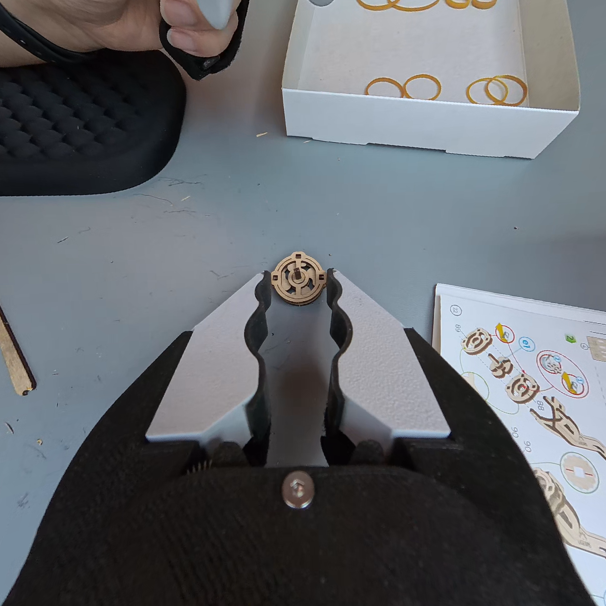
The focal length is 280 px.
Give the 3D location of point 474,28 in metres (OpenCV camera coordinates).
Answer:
(0.136, -0.220, 0.216)

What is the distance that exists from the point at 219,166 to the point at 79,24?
3.60 inches

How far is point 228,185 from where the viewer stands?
0.184 meters

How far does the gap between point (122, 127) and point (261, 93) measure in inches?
3.99

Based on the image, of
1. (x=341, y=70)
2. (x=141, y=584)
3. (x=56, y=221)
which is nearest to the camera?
(x=141, y=584)

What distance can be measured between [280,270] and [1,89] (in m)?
0.242

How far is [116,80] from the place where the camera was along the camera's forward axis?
189 millimetres

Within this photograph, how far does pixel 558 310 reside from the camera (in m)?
0.153

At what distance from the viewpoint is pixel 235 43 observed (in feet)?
0.505

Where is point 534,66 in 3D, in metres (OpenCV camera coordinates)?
(0.164, -0.169, 0.193)

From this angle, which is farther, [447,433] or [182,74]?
[182,74]

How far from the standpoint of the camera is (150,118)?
7.11 inches

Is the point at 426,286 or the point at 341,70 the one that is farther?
the point at 341,70

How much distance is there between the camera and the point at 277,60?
0.215 m

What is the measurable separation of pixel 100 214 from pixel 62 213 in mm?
26

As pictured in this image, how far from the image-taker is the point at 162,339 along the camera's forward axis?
6.19 inches

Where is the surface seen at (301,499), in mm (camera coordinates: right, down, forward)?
(0, 38, 54)

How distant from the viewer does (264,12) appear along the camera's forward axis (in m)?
0.231

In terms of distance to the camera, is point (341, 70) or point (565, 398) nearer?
point (565, 398)

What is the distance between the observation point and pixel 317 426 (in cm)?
14.2

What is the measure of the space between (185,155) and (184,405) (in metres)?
0.187

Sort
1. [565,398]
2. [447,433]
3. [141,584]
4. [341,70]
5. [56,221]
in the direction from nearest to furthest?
[141,584], [447,433], [565,398], [56,221], [341,70]

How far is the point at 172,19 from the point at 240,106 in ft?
0.263
